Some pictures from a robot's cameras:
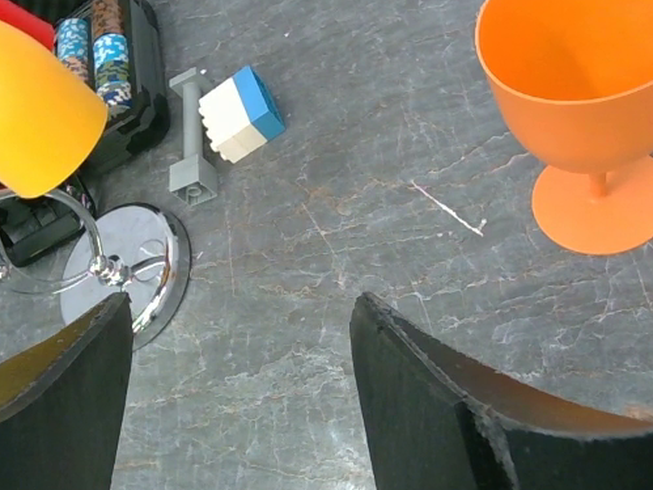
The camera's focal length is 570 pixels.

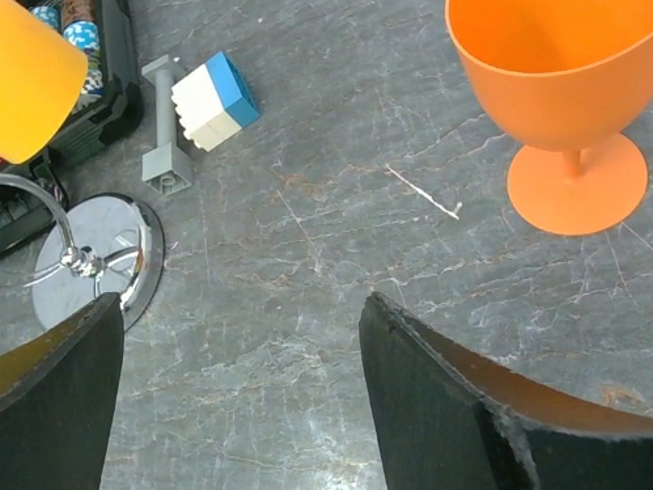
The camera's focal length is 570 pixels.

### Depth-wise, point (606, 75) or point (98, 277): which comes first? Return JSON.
{"value": "point (606, 75)"}

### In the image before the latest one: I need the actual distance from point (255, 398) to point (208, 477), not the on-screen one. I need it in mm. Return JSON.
{"value_mm": 66}

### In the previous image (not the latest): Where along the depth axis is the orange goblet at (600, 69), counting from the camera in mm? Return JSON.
{"value_mm": 304}

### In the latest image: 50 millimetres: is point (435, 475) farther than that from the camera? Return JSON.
{"value": true}

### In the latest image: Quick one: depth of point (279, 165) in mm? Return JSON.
{"value_mm": 460}

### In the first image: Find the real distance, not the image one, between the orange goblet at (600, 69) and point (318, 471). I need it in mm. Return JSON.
{"value_mm": 286}

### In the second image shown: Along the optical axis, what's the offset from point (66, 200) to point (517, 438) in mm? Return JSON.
{"value_mm": -466}

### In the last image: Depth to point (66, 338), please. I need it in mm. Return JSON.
{"value_mm": 101}

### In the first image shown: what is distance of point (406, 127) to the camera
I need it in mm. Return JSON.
{"value_mm": 448}

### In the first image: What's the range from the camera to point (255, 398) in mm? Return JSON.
{"value_mm": 413}

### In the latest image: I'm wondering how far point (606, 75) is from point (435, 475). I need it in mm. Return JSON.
{"value_mm": 175}

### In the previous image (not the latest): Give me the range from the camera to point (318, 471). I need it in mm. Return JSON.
{"value_mm": 376}

